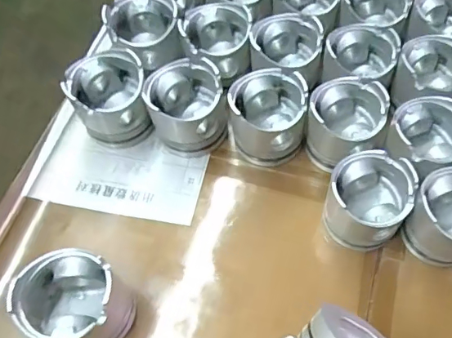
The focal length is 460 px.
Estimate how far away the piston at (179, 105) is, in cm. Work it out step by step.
Endpoints: (186, 58), (186, 152)
Real size ≈ 11.8 cm
Size in pixels = 152 − 58 = 94 px
Distance from the camera = focal length × real size / size in pixels = 460 × 11.8 / 94 = 57.7 cm
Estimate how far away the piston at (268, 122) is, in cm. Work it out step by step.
Endpoints: (268, 68), (268, 165)
Real size ≈ 12.1 cm
Size in pixels = 165 − 68 = 97 px
Distance from the camera = focal length × real size / size in pixels = 460 × 12.1 / 97 = 57.4 cm
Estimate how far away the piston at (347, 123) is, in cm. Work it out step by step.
Endpoints: (332, 79), (331, 169)
Real size ≈ 11.0 cm
Size in pixels = √((332 − 331)² + (169 − 79)²) = 90 px
Distance from the camera = focal length × real size / size in pixels = 460 × 11.0 / 90 = 56.2 cm
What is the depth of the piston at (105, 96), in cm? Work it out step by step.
Endpoints: (111, 48), (110, 143)
Real size ≈ 11.8 cm
Size in pixels = √((111 − 110)² + (143 − 48)²) = 95 px
Distance from the camera = focal length × real size / size in pixels = 460 × 11.8 / 95 = 57.1 cm
